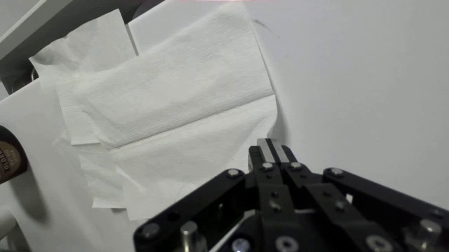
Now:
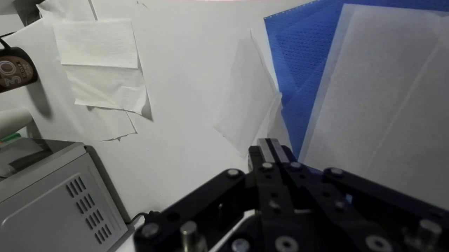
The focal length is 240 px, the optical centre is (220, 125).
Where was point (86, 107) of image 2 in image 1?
[111, 210]
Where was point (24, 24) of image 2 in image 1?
[10, 93]
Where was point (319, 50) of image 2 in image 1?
out of view
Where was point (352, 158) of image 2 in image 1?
out of view
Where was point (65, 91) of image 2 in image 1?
[73, 185]
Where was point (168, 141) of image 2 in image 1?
out of view
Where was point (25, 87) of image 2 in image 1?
[8, 182]
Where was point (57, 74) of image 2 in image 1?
[61, 159]
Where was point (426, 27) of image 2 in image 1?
out of view
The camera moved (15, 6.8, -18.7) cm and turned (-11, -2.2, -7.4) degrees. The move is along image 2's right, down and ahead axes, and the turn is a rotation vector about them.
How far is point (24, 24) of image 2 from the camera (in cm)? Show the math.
Match in image 1: (10, 93)
Lens distortion: small
Corrected for the turn = (10, 93) rotated by (11, 2.2, 7.4) degrees = (24, 19)
Shift in y = 19 - 24 = -5 px, too small to triangulate
Depth by eye ≈ 72.5 cm
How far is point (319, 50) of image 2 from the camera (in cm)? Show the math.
Match in image 1: out of view, so can't triangulate
Depth by eye ≈ 24.5 cm
